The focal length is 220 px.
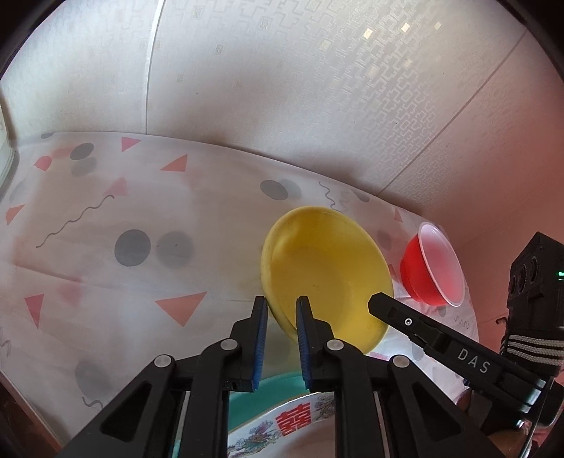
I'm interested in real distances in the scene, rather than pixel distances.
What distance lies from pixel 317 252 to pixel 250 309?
0.08 metres

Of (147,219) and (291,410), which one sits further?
(147,219)

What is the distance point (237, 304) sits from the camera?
148 mm

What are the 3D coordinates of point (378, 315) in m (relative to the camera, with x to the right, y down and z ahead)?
(0.069, 0.049, 0.136)

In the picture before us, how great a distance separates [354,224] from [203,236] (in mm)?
129

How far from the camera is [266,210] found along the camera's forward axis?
201 millimetres

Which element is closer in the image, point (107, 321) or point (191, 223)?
point (107, 321)

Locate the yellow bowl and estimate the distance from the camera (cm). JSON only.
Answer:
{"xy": [326, 278], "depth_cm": 18.2}

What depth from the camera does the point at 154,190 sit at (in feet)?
0.53

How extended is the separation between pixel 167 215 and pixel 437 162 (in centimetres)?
41.6

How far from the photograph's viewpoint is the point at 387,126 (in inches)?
9.15

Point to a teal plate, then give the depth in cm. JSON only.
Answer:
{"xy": [271, 385], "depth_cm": 12.2}

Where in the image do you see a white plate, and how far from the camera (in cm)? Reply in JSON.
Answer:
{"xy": [299, 428], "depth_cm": 8.8}

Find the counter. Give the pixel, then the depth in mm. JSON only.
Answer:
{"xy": [141, 282], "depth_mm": 126}

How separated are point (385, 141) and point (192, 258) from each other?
11.27 inches

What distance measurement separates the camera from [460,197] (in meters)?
0.38

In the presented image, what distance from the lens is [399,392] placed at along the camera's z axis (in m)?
0.05

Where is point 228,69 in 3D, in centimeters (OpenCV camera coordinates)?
(-5.0, -17.1, 15.4)

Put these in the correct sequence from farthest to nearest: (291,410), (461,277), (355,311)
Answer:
1. (461,277)
2. (355,311)
3. (291,410)

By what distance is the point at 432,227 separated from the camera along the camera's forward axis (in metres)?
0.23

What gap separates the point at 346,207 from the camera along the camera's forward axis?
0.26 m
